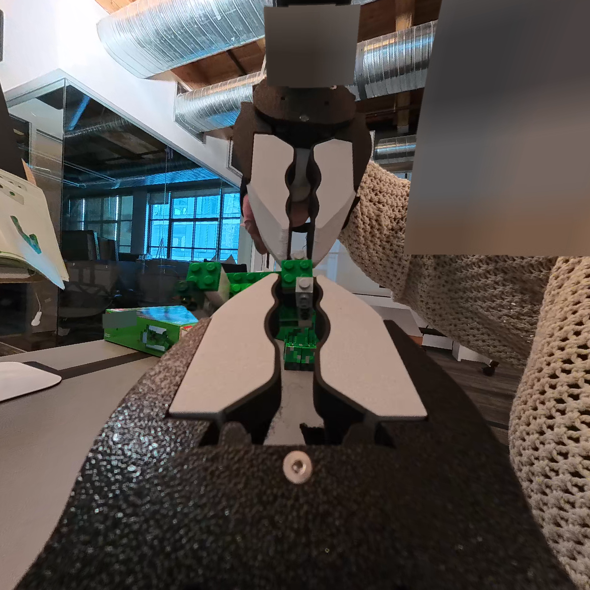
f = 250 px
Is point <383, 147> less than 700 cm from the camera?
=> yes
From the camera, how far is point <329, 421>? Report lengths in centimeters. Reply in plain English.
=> Relative to the camera, point <329, 421> sits at a depth of 7.5 cm.
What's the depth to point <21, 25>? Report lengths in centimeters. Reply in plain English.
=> The estimated depth of point <21, 25> from the camera is 215.3 cm.
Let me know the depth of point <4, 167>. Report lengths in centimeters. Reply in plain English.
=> Point <4, 167> has a depth from the camera of 40.8 cm.
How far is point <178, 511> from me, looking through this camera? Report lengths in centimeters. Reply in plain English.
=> In this image, the depth of point <178, 511> is roughly 4.4 cm.
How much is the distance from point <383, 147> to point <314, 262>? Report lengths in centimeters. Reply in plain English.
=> distance from point <383, 147> to point <314, 262> is roughly 390.6 cm
